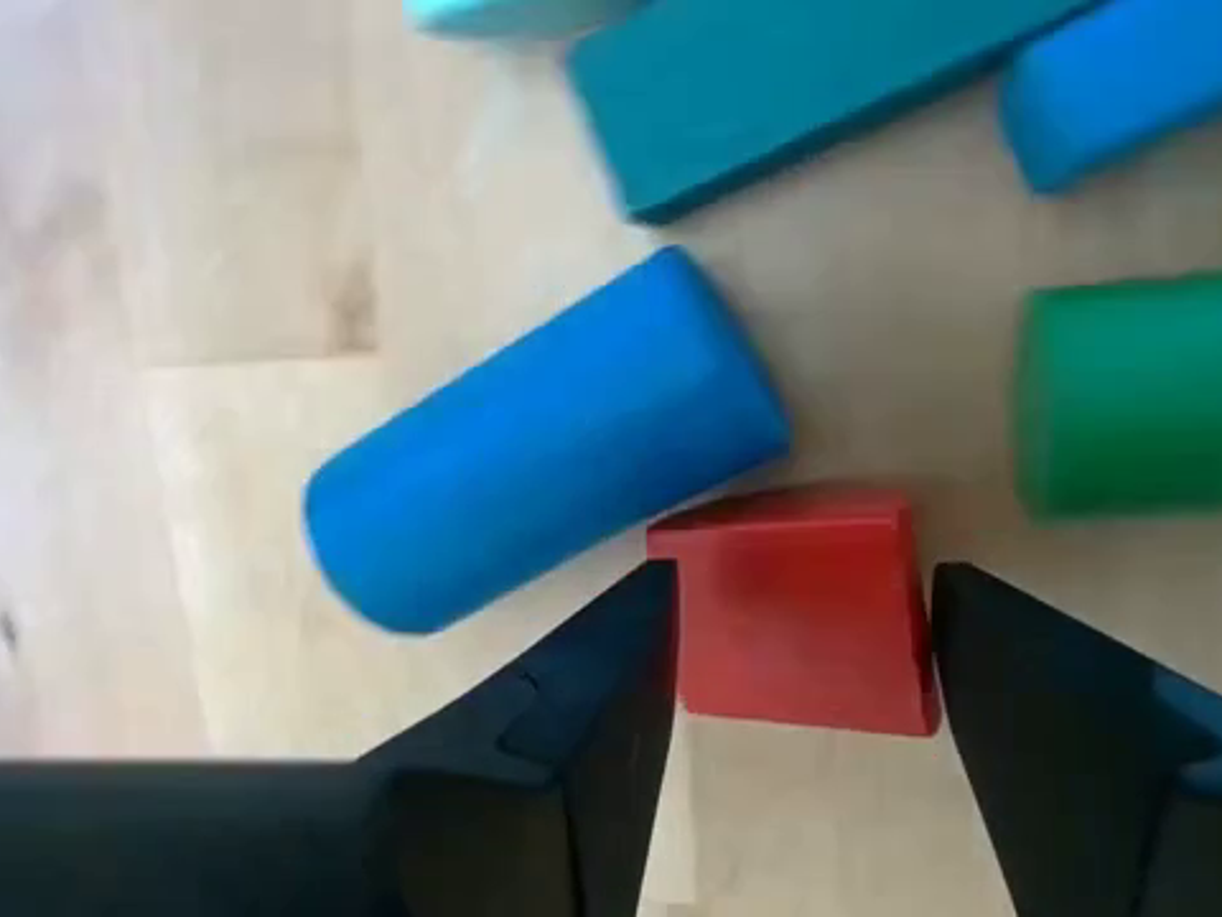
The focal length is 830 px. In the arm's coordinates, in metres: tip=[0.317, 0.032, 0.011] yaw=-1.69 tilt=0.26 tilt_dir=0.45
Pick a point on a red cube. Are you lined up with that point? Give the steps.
Red cube: pixel (805, 653)
Going straight down, the gripper lands at: (811, 611)
Error right in the image ≈ 0.000 m
Error up in the image ≈ -0.005 m
Image right, in the arm's axes = (cos(yaw), sin(yaw)) = (cos(-1.69), sin(-1.69)) = (-0.119, -0.993)
Image up, in the arm's axes = (-sin(yaw), cos(yaw)) = (0.993, -0.119)
Move = error right * image right + error up * image up = 0.000 * (-0.119, -0.993) + (-0.005) * (0.993, -0.119) = (-0.005, 0.001) m
Target = tip + move = (0.317, 0.032) + (-0.005, 0.001) = (0.312, 0.033) m
Length of the move = sqrt((-0.005)^2 + 0.001^2) = 0.005 m
Lined up (within 0.02 m)? 0.005 < 0.02, so yes
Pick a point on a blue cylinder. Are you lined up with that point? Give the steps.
Blue cylinder: pixel (617, 411)
Going straight down, the gripper lands at: (811, 611)
Error right in the image ≈ -0.023 m
Error up in the image ≈ 0.026 m
Image right, in the arm's axes = (cos(yaw), sin(yaw)) = (cos(-1.69), sin(-1.69)) = (-0.119, -0.993)
Image up, in the arm's axes = (-sin(yaw), cos(yaw)) = (0.993, -0.119)
Move = error right * image right + error up * image up = -0.023 * (-0.119, -0.993) + 0.026 * (0.993, -0.119) = (0.029, 0.020) m
Target = tip + move = (0.317, 0.032) + (0.029, 0.020) = (0.346, 0.052) m
Length of the move = sqrt(0.029^2 + 0.020^2) = 0.035 m
Lined up (within 0.02 m)? 0.035 >= 0.02, so no
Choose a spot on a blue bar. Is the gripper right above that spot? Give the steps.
Blue bar: pixel (1149, 64)
Going straight down, the gripper lands at: (811, 611)
Error right in the image ≈ 0.036 m
Error up in the image ≈ 0.064 m
Image right, in the arm's axes = (cos(yaw), sin(yaw)) = (cos(-1.69), sin(-1.69)) = (-0.119, -0.993)
Image up, in the arm's axes = (-sin(yaw), cos(yaw)) = (0.993, -0.119)
Move = error right * image right + error up * image up = 0.036 * (-0.119, -0.993) + 0.064 * (0.993, -0.119) = (0.059, -0.043) m
Target = tip + move = (0.317, 0.032) + (0.059, -0.043) = (0.376, -0.011) m
Length of the move = sqrt(0.059^2 + (-0.043)^2) = 0.073 m
Lined up (within 0.02 m)? 0.073 >= 0.02, so no
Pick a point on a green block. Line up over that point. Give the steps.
Green block: pixel (724, 85)
Going straight down, the gripper lands at: (811, 611)
Error right in the image ≈ -0.011 m
Error up in the image ≈ 0.067 m
Image right, in the arm's axes = (cos(yaw), sin(yaw)) = (cos(-1.69), sin(-1.69)) = (-0.119, -0.993)
Image up, in the arm's axes = (-sin(yaw), cos(yaw)) = (0.993, -0.119)
Move = error right * image right + error up * image up = -0.011 * (-0.119, -0.993) + 0.067 * (0.993, -0.119) = (0.068, 0.003) m
Target = tip + move = (0.317, 0.032) + (0.068, 0.003) = (0.385, 0.035) m
Length of the move = sqrt(0.068^2 + 0.003^2) = 0.068 m
Lined up already (within 0.02 m)? 0.068 >= 0.02, so no
